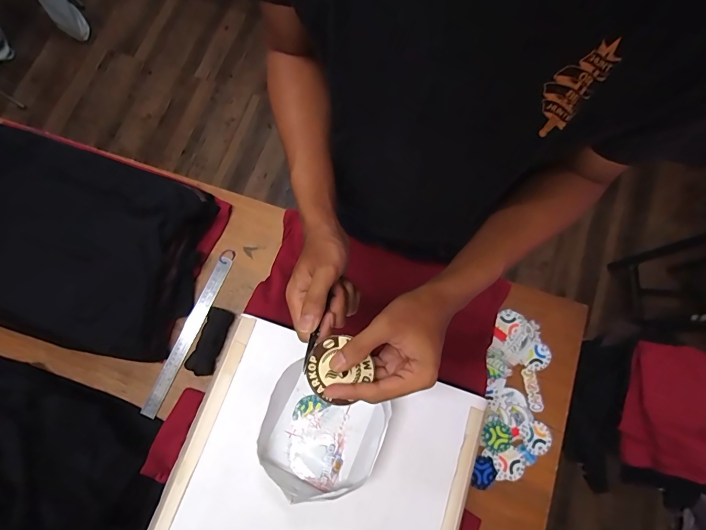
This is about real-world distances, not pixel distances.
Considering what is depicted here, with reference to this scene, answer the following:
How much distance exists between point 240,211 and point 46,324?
424mm

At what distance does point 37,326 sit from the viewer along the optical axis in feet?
2.324

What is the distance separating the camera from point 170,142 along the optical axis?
1.692 meters

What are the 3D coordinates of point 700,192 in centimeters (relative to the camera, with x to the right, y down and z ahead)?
(161.5, -33.5, 171.8)

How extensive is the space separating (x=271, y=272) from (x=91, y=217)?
374mm

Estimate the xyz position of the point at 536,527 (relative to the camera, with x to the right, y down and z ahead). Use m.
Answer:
(0.321, 0.459, 0.646)

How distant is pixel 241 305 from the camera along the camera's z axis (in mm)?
731

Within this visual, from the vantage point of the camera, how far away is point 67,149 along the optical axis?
2.484ft

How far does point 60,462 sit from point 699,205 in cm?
240.4

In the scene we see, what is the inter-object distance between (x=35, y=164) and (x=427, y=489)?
0.929m

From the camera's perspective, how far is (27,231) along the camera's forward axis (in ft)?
2.349

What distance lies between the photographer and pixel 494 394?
69.6 cm

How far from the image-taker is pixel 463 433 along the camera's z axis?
537mm

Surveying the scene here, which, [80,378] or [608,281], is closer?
[80,378]

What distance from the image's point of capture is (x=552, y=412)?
2.351 ft

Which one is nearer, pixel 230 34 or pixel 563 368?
pixel 563 368

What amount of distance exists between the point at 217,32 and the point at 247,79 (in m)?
0.320

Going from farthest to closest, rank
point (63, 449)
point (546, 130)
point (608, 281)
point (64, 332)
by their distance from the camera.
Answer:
point (608, 281)
point (64, 332)
point (63, 449)
point (546, 130)

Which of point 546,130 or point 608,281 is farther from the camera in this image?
point 608,281

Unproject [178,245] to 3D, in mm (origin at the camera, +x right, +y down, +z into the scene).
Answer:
(-330, -37, 697)

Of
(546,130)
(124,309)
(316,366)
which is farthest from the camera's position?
(124,309)

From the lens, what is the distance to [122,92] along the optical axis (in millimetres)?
1748

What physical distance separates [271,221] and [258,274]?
4.66 inches
